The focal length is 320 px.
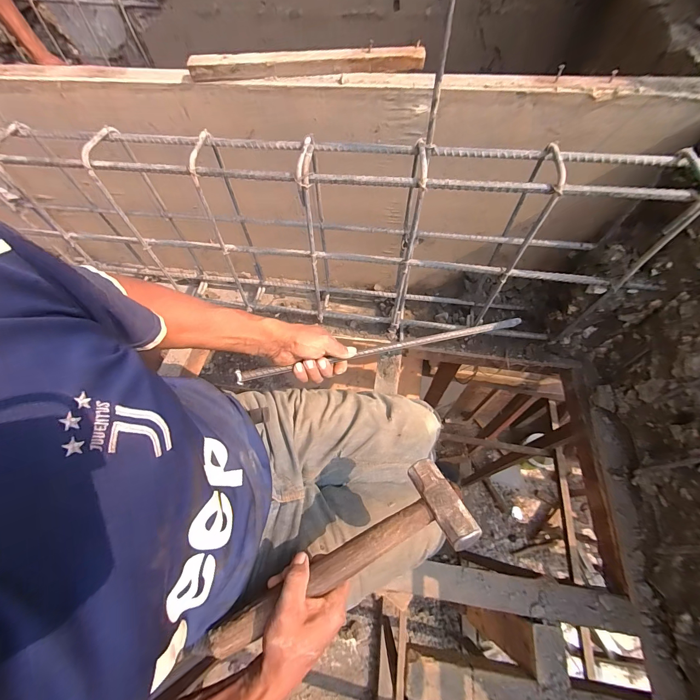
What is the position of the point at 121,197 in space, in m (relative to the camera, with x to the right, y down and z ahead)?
(-0.481, -0.321, 0.683)

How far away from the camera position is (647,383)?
0.53 metres

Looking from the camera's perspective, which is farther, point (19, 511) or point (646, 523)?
point (646, 523)

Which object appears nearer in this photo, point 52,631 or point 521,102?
point 52,631

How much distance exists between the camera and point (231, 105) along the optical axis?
516 mm

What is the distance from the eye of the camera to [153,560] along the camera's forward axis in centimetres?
22.5

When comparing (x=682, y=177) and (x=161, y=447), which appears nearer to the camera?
(x=161, y=447)

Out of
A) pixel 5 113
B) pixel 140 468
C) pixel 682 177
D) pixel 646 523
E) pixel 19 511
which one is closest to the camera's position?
pixel 19 511

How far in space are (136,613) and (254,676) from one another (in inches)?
7.75

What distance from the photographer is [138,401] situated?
23.3 centimetres

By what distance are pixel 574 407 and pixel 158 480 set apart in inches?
30.02

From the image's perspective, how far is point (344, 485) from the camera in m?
0.55

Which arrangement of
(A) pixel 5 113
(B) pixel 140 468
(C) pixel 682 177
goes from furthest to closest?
(A) pixel 5 113 → (C) pixel 682 177 → (B) pixel 140 468

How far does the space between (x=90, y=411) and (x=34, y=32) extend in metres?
1.57

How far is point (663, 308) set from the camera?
0.51 meters

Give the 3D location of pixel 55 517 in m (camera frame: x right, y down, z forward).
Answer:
(-0.152, 0.087, 0.167)

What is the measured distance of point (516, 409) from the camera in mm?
2322

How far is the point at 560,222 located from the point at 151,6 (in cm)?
120.8

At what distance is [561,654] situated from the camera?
46.8cm

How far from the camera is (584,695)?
452mm

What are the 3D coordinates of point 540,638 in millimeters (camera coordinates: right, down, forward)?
(284, 431, 484)

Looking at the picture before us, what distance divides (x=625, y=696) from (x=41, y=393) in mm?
776

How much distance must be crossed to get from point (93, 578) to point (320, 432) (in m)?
0.35
